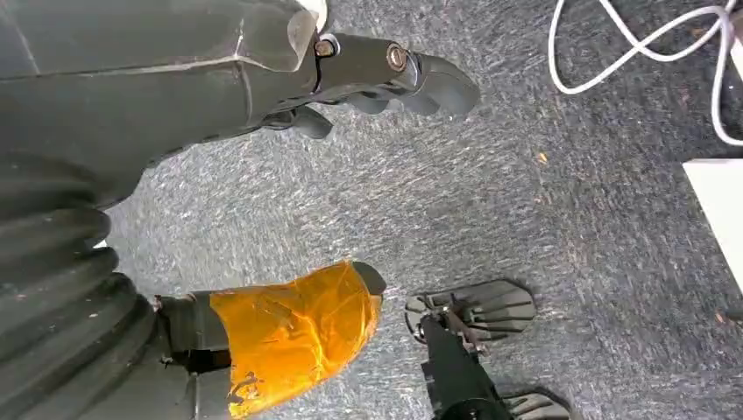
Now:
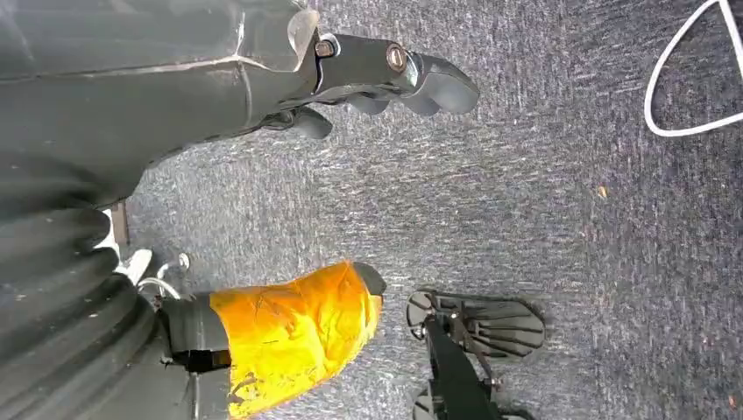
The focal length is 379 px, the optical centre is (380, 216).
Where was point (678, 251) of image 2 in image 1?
[623, 191]
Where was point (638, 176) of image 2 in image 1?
[567, 134]
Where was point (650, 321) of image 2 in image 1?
[623, 263]
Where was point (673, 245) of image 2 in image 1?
[617, 187]
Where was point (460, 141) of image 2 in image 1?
[410, 149]
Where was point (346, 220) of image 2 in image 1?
[331, 249]
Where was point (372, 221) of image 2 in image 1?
[354, 244]
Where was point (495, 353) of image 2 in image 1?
[495, 335]
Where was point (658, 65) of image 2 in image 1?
[551, 37]
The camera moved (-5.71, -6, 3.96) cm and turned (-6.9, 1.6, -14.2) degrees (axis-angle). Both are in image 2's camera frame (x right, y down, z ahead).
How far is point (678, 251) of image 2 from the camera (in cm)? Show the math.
In image 1: (623, 191)
Lens distortion: small
With the camera's turn undone = (623, 191) rotated by (6.9, -1.6, 14.2) degrees = (614, 205)
Disparity in x = 614 - 678 = -64 px
Pixels from centre = 614 - 380 = 234 px
Depth = (focal length × move right - pixels from centre × move ahead) / disparity = (379 × (-5.71) - 234 × 3.96) / (-64) = (-2164.09 - 926.64) / (-64) = -3090.73 / (-64) = 48.3 cm
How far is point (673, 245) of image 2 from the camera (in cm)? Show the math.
In image 1: (617, 187)
Lens distortion: small
With the camera's turn undone = (617, 187) rotated by (6.9, -1.6, 14.2) degrees = (610, 199)
Disparity in x = 610 - 673 = -63 px
Pixels from centre = 610 - 380 = 230 px
Depth = (focal length × move right - pixels from centre × move ahead) / disparity = (379 × (-5.71) - 230 × 3.96) / (-63) = (-2164.09 - 910.8) / (-63) = -3074.89 / (-63) = 48.8 cm
